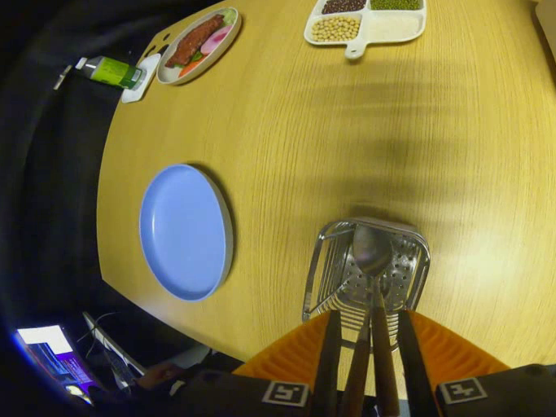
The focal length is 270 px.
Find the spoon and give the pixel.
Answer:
[371,251]

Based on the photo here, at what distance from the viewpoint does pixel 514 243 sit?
170mm

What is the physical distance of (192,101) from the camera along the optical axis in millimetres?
421

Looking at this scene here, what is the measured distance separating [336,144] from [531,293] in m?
0.27

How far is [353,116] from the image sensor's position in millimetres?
265

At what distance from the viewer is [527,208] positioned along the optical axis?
163 millimetres

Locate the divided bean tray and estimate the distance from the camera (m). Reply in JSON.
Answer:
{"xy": [367, 19], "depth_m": 0.246}

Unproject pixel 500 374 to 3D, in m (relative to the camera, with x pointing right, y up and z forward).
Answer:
(0.064, -0.064, 0.046)

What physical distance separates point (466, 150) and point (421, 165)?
0.05m

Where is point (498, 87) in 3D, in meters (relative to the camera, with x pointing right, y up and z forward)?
(0.208, 0.150, 0.175)

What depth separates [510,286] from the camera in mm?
169

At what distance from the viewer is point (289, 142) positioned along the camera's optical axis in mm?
311

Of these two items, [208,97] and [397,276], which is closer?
[397,276]

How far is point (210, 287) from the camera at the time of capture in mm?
350

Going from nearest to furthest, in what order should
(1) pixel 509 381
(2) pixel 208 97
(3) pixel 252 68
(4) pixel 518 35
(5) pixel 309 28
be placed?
(1) pixel 509 381, (4) pixel 518 35, (5) pixel 309 28, (3) pixel 252 68, (2) pixel 208 97

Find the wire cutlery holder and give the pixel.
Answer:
(412, 267)

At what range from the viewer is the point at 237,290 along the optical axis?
35.1 centimetres

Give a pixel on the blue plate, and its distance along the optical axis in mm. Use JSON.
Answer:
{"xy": [184, 230], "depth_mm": 392}

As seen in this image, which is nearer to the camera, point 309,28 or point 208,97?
point 309,28

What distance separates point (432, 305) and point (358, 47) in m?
0.34

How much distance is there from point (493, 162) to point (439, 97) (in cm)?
9.6
